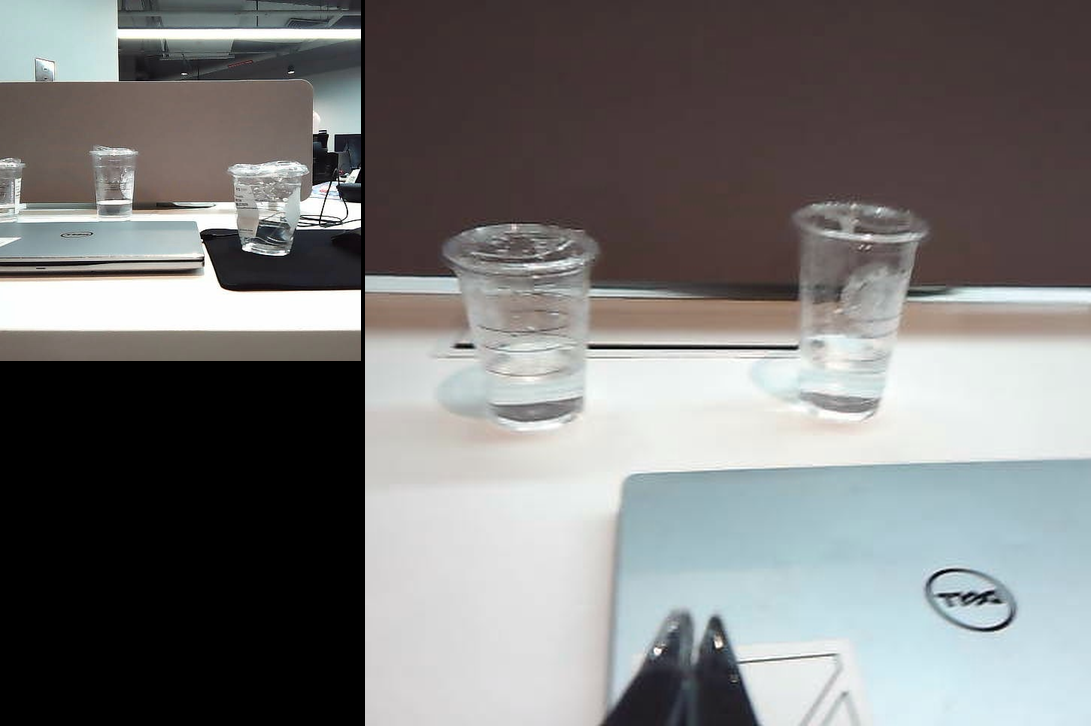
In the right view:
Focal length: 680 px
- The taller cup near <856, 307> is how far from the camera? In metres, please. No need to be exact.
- 0.47 metres
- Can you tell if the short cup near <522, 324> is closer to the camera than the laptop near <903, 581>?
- no
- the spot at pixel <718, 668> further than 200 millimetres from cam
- no
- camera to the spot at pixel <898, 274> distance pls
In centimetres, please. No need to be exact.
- 46 centimetres
